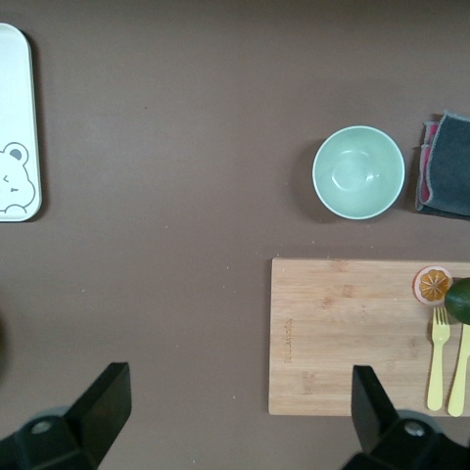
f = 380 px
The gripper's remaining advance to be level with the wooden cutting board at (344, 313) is 38 cm.
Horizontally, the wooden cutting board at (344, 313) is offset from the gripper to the right.
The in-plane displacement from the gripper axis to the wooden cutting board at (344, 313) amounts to 12 cm to the right and 10 cm down.
